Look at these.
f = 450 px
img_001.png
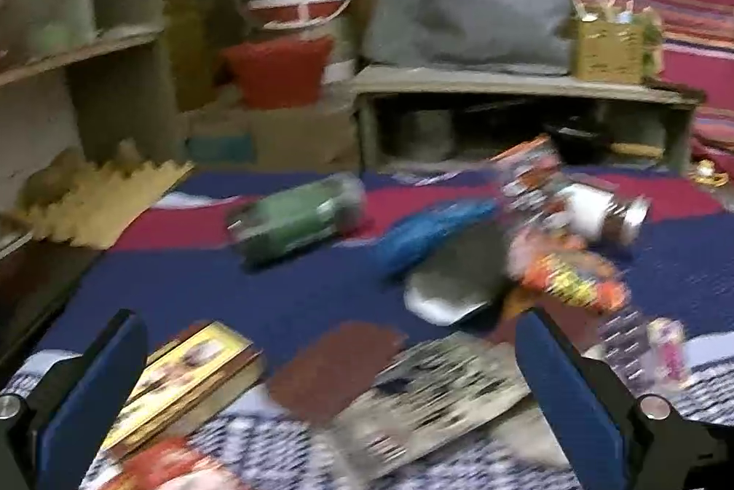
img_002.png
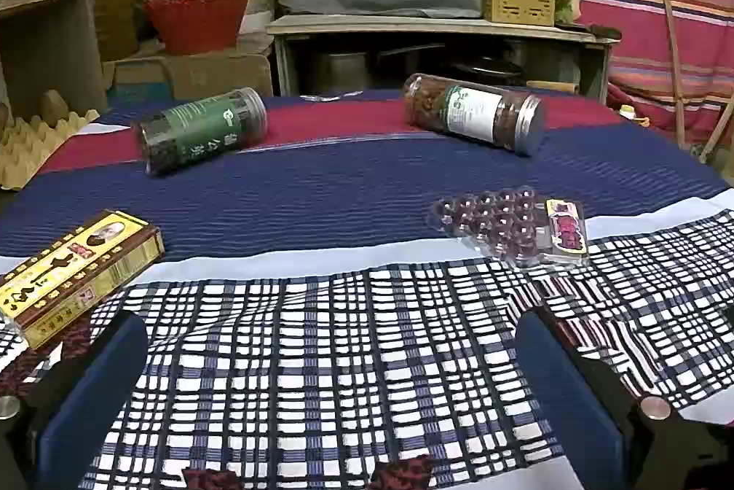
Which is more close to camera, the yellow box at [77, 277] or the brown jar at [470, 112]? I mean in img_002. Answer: The yellow box is closer to the camera.
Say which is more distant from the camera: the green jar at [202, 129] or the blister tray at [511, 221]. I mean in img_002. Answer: My answer is the green jar.
